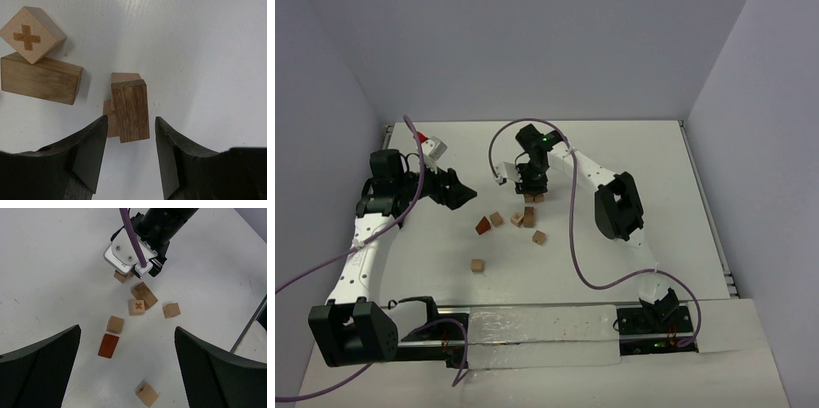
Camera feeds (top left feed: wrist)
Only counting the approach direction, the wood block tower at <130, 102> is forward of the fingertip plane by 0.5cm.
